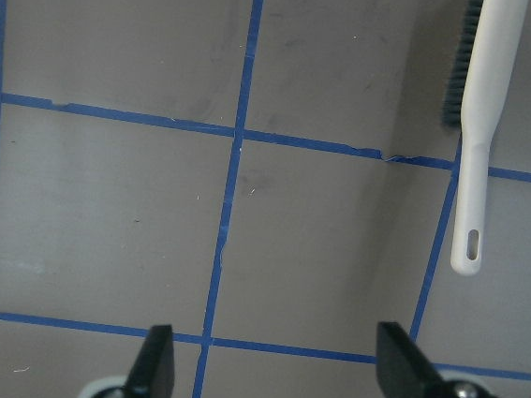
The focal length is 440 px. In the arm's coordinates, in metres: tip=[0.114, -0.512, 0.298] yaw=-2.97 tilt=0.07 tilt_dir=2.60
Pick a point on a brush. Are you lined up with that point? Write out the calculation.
Brush: pixel (481, 71)
Where the gripper would land: (241, 198)
Gap right in the image ≈ 0.217 m
Gap up in the image ≈ 0.121 m
Image right, in the arm's axes = (cos(yaw), sin(yaw)) = (cos(-2.97), sin(-2.97)) = (-0.985, -0.171)
Image up, in the arm's axes = (-sin(yaw), cos(yaw)) = (0.171, -0.985)
Move = gap right · image right + gap up · image up = 0.217 · (-0.985, -0.171) + 0.121 · (0.171, -0.985) = (-0.193, -0.156) m
Target = tip + move = (0.114, -0.512) + (-0.193, -0.156) = (-0.079, -0.668) m
Distance to move = √((-0.193)² + (-0.156)²) = 0.248 m
Lined up (within 0.02 m)? 0.248 ≥ 0.02, so no
